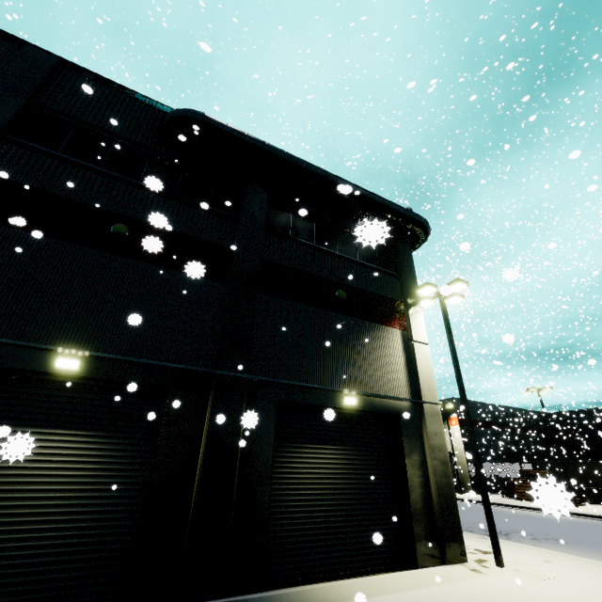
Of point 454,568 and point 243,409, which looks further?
point 454,568

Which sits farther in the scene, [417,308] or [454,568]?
[417,308]

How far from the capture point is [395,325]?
1305cm

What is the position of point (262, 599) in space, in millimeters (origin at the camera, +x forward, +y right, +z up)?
(6652, -842, -6600)

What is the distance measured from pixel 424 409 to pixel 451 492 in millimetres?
2785

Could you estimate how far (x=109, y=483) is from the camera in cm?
696

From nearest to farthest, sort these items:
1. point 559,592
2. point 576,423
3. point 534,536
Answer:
point 559,592
point 534,536
point 576,423

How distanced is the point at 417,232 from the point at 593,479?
3632 centimetres

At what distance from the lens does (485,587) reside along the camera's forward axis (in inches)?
304

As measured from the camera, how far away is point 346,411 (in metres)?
10.7

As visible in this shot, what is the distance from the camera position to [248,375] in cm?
889

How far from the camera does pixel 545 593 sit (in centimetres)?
749

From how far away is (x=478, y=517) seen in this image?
20438 mm

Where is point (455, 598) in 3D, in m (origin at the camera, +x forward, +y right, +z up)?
(7.01, 3.60, -6.93)

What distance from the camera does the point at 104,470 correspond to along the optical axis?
23.0 ft

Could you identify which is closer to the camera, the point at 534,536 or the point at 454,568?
the point at 454,568

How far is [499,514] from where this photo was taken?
22.0m

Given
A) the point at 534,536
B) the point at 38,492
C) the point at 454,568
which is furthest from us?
the point at 534,536

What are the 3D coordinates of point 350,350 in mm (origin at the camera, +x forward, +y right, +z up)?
(11359, 1864, -1864)

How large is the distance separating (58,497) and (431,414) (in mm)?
11456

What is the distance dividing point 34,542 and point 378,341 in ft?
36.0

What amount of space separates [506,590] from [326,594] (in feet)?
15.3

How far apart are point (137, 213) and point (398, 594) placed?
12.6 metres
